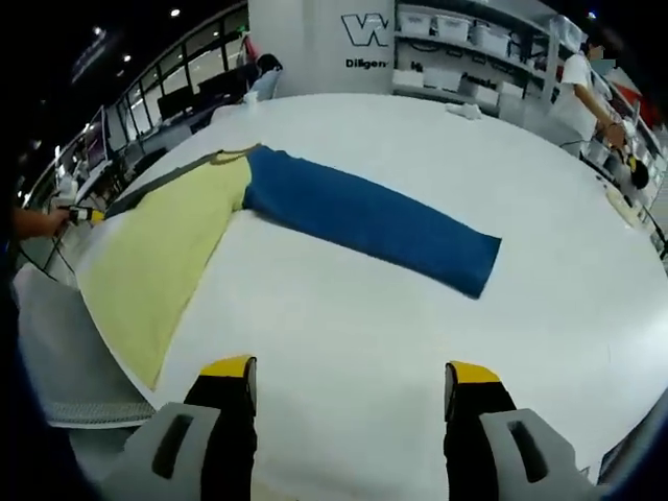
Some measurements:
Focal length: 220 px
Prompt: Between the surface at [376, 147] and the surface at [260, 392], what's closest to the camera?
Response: The surface at [260, 392].

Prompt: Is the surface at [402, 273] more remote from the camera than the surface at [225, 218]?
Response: No.

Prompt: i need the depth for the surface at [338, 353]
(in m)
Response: Around 0.150 meters.

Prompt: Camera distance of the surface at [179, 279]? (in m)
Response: Around 0.194 meters.

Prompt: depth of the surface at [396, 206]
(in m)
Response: Around 0.247 meters.

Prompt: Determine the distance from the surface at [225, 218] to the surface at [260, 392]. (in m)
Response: Around 0.208 meters.

